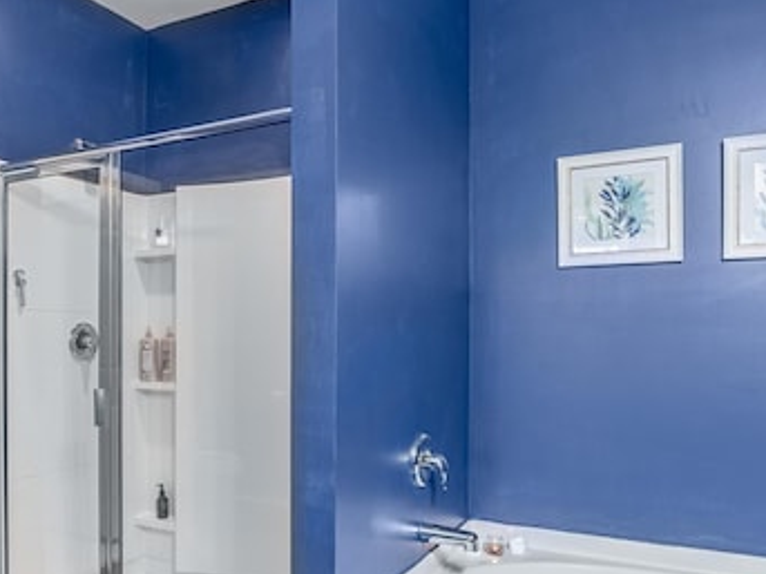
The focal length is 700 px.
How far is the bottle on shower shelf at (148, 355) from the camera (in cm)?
307.8
